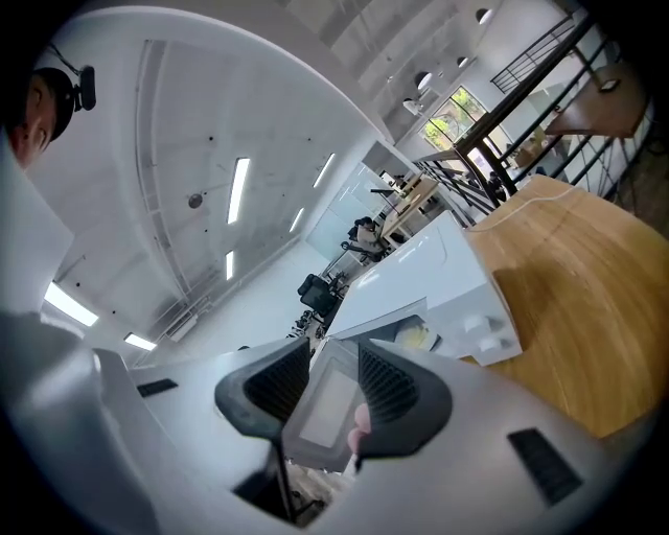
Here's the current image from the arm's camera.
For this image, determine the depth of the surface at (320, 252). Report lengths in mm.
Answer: ~6144 millimeters
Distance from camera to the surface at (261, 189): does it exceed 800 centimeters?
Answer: No
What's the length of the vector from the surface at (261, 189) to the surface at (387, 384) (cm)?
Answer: ~449.8 centimeters
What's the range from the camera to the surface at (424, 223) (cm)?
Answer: ~312.9 centimeters
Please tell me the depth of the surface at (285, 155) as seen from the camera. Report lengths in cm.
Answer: ~333.0 centimeters
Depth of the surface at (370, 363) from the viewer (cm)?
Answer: ~8.0 centimeters
